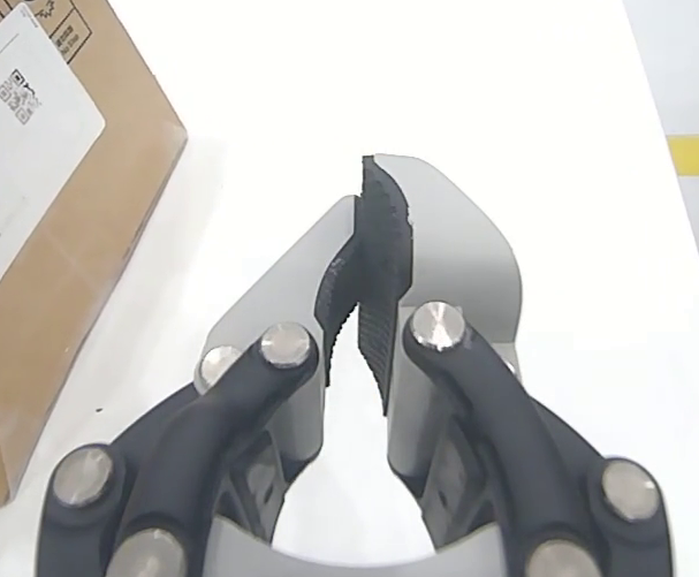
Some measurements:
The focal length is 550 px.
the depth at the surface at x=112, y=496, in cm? 7.3cm
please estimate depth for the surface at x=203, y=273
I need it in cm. 31.1cm
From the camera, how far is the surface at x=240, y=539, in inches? 2.6in
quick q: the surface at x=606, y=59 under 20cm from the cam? No
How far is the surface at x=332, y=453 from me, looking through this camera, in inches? 9.9in
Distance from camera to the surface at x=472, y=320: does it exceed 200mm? No
